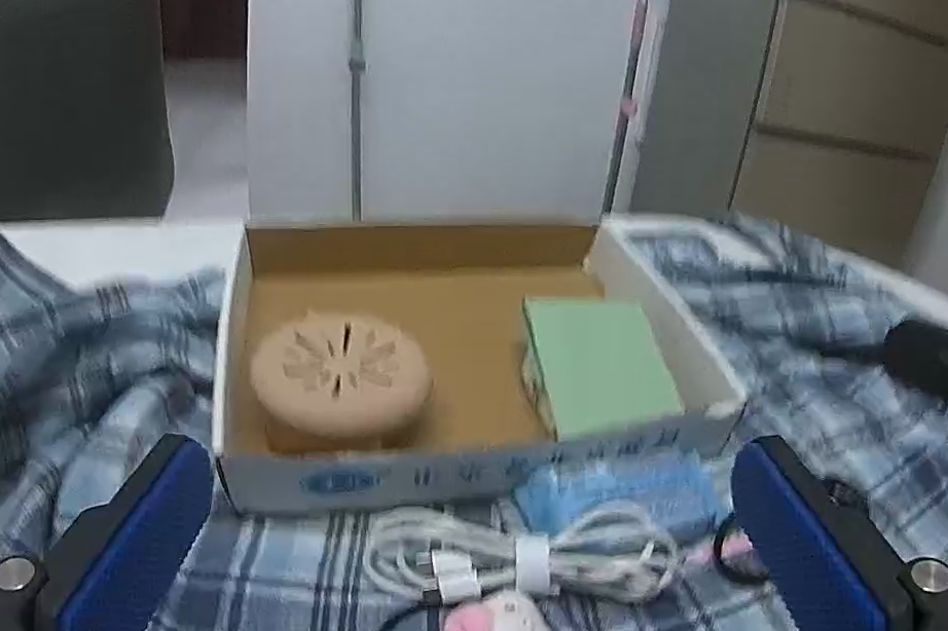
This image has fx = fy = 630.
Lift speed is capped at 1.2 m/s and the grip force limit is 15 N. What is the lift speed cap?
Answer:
The lift speed is capped at 1.2 m/s.
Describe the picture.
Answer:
Between two blue-padded gripper fingers, a shallow cardboard box holding a round tan object with slots and a light green rectangular item sits on blue plaid fabric, with a bundled white cable and a blue packet in front.
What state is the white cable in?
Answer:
Coiled and bundled
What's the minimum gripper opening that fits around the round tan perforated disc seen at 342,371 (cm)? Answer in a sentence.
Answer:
The round tan perforated disc seen at 342,371 measures 8.1 cm across.
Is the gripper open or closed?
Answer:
The gripper is open, with its two blue-padded fingers spread wide apart.
